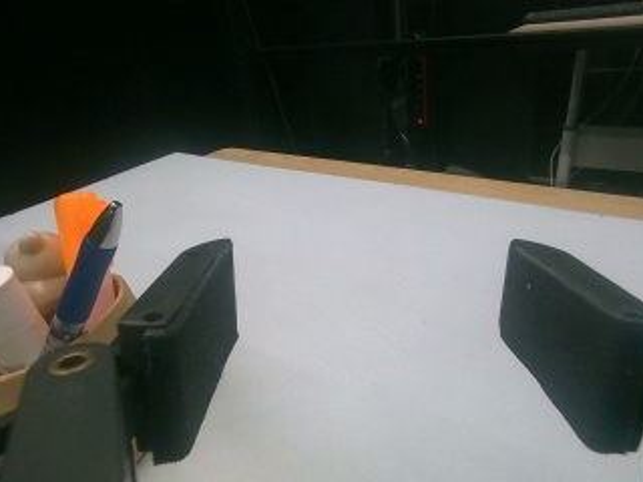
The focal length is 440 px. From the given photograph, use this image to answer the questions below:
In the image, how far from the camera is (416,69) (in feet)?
6.700

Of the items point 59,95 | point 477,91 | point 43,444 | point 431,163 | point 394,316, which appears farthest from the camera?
point 431,163

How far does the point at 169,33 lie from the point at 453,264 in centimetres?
127.7

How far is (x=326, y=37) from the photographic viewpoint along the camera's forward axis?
1497 mm

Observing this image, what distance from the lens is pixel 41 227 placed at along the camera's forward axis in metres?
0.477

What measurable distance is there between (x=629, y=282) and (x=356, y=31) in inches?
56.03

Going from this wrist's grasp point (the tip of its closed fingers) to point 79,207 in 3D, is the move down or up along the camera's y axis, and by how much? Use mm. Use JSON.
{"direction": "up", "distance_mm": 23}

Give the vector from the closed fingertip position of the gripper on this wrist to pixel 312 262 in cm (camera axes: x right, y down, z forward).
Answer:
(-1.6, 0.9, 24.8)

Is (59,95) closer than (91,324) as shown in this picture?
No

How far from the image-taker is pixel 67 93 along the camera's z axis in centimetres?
108.5

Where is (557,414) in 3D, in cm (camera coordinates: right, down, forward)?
(11.3, 8.3, 20.6)

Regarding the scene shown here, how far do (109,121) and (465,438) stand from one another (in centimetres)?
124.5

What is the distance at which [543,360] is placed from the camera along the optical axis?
0.274ft

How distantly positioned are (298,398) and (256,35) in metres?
1.450

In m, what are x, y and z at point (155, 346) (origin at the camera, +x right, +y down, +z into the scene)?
(-0.024, 0.016, 0.064)

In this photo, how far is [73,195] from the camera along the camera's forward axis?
0.191 meters

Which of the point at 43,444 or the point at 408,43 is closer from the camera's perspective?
the point at 43,444

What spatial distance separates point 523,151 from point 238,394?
180.7 centimetres

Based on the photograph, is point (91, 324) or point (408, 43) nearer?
point (91, 324)

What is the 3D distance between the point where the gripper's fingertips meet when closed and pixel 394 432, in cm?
13.0

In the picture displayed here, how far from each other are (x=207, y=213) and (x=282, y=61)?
3.871ft

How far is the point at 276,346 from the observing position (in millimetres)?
273

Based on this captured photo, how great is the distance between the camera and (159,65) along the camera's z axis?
1.283 metres

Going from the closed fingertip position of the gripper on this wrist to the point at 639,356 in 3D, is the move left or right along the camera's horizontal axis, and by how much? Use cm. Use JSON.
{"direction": "right", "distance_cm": 3.9}

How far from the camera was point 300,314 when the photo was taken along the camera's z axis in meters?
0.300

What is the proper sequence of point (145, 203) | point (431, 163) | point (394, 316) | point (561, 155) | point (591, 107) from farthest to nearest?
point (431, 163) > point (591, 107) > point (561, 155) > point (145, 203) > point (394, 316)

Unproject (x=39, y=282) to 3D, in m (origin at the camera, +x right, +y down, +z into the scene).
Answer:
(-0.131, 0.019, 0.201)
